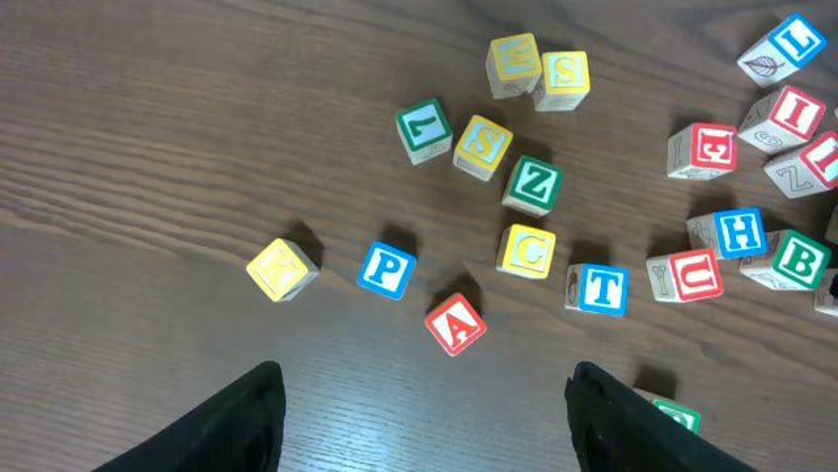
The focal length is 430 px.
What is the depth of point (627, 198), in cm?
30.8
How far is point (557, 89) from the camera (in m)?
0.286
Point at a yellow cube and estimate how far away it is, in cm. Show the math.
Position in the image: (487, 138)
Edge pixels: (469, 172), (493, 124)
Span in pixels = √((493 − 469)² + (172 − 124)²) = 54 px
Real span ≈ 3.6 cm
Distance = focal length × real span ÷ span in pixels = 430 × 3.6 ÷ 54 = 28.7 cm
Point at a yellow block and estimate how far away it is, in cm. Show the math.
Position in the image: (566, 64)
Edge pixels: (545, 74), (588, 71)
Span in pixels = √((588 − 545)² + (74 − 71)²) = 43 px
Real span ≈ 2.9 cm
Distance = focal length × real span ÷ span in pixels = 430 × 2.9 ÷ 43 = 29.0 cm
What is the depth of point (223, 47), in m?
0.325
